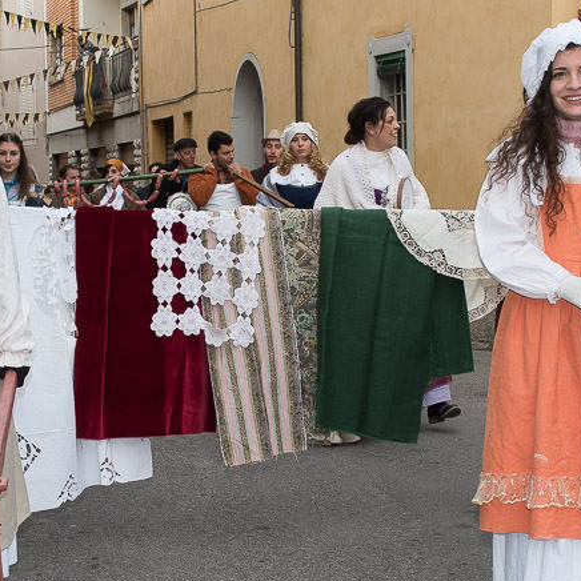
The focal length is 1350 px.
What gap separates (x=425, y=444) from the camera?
775 centimetres

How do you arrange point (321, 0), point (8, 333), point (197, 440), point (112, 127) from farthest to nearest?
point (112, 127) → point (321, 0) → point (197, 440) → point (8, 333)

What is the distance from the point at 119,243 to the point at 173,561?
1349 mm

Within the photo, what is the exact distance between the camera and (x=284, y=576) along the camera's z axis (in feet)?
16.9

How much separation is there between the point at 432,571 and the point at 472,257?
1502mm

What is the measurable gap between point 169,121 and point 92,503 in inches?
757

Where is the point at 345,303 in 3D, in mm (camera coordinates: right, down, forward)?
(241, 56, 5930)

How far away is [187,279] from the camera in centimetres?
572

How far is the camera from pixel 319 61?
681 inches

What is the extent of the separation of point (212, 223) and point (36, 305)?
2.72 feet

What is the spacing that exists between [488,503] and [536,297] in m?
0.68

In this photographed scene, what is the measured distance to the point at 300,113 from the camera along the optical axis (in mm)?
17923

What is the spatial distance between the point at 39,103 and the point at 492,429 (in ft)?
127

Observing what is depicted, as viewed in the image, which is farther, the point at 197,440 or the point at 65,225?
the point at 197,440

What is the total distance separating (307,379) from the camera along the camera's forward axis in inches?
234

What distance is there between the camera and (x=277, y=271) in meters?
5.87

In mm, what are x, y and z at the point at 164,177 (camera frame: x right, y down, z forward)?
(-1289, -1153, 13752)

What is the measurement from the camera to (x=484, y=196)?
14.7ft

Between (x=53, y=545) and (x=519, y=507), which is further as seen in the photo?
(x=53, y=545)

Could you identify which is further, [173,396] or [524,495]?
[173,396]

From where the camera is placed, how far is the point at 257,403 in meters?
5.80

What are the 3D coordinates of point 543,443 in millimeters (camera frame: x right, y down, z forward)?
(789, 478, 4272)

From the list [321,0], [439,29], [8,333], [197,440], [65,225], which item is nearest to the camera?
[8,333]
